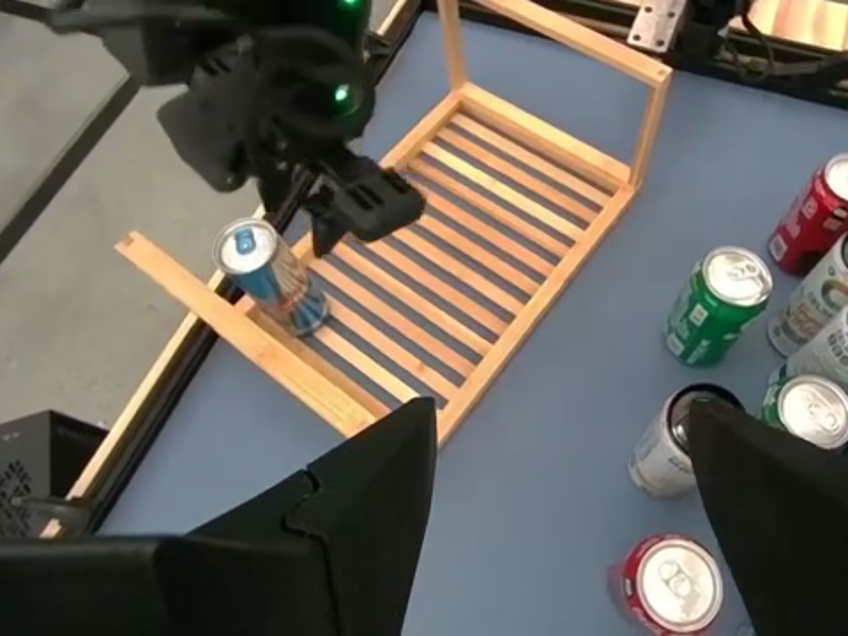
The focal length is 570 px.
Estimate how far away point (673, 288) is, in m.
0.596
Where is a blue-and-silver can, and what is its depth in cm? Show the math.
Pixel: (272, 274)
Edges: (253, 297), (294, 256)
Apparent size = sqrt((294 - 253)**2 + (297 - 256)**2) = 58 px
True size ~ 4.9 cm
Depth = focal length * true size / apparent size = 570 * 4.9 / 58 = 48.2 cm
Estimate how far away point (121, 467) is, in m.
0.514
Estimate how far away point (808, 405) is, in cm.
41.1
